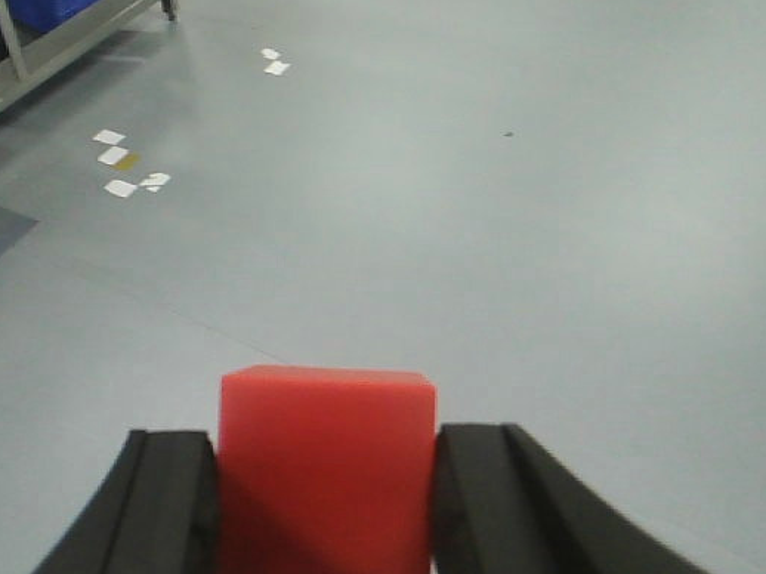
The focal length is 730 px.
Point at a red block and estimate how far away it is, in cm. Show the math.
Location: (324, 450)
Endpoints: (221, 483), (429, 491)
Span in pixels = √((429 - 221)² + (491 - 483)²) = 208 px
Real span ≈ 3.0 cm
Depth = focal length × real span / span in pixels = 730 × 3.0 / 208 = 10.5 cm
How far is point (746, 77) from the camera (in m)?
2.169
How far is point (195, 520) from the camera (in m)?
0.091
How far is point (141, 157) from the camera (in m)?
1.710
